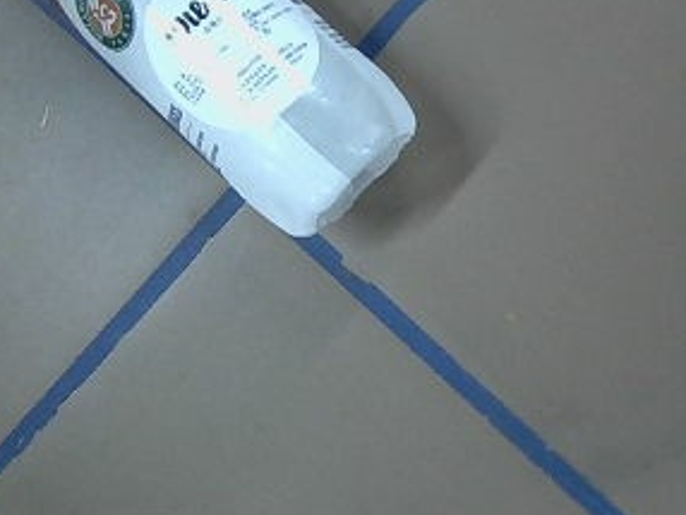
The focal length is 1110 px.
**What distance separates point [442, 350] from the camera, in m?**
0.486 meters

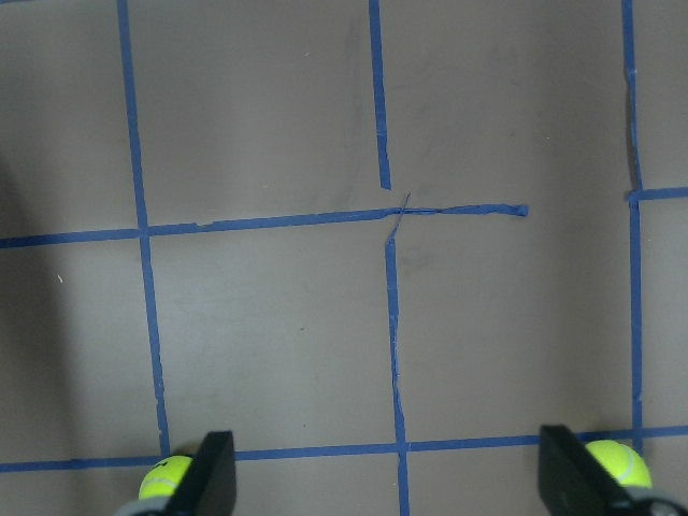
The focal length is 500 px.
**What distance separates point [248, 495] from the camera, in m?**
0.521 meters

